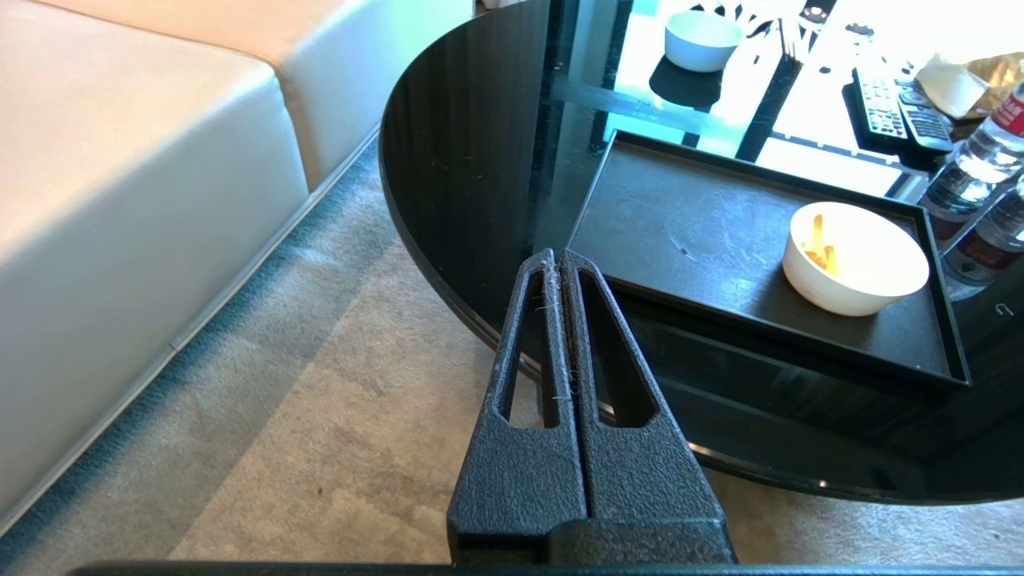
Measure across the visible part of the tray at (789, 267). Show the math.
Physical size ≈ 36.0 cm
Edge pixels: (580, 214), (950, 309)
Size in the image = √((950 − 580)² + (309 − 214)²) = 382 px
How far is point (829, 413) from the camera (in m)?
0.42
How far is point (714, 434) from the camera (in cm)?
40.7
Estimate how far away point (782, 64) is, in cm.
83.1
